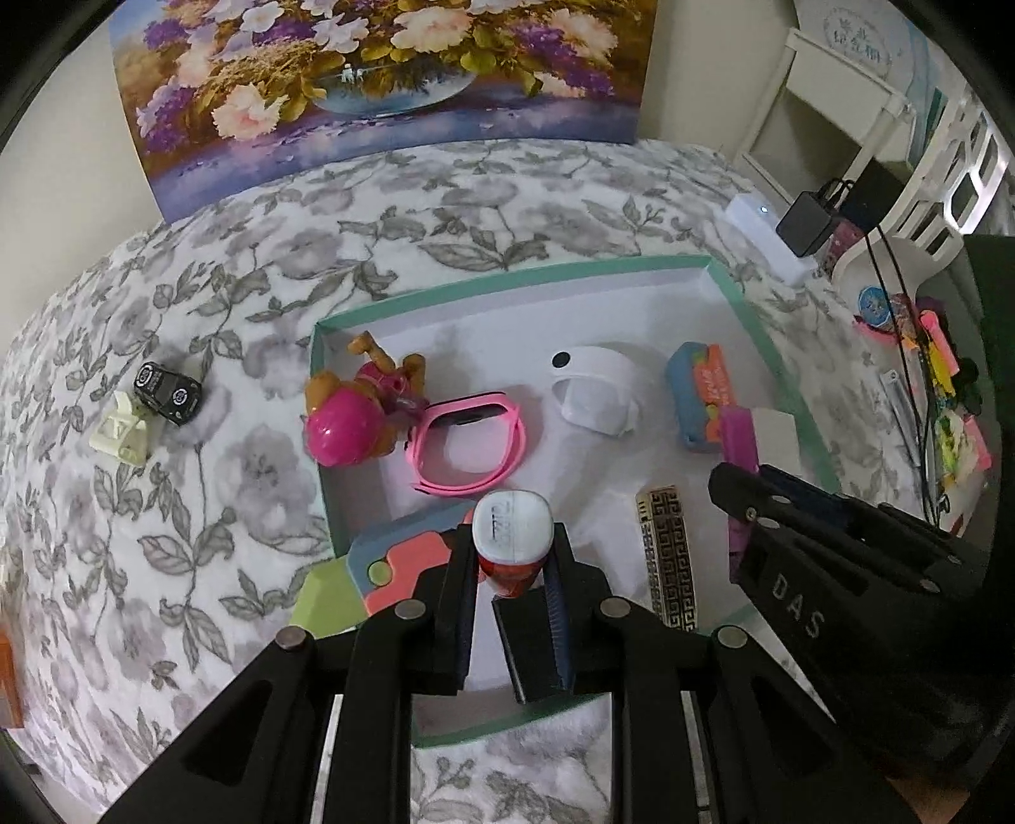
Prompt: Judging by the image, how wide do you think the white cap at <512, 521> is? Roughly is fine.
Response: The real-world width of the white cap at <512, 521> is close to 2 centimeters.

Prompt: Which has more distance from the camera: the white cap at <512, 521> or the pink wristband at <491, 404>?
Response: Of the pink wristband at <491, 404> and the white cap at <512, 521>, the one with the larger depth is the pink wristband.

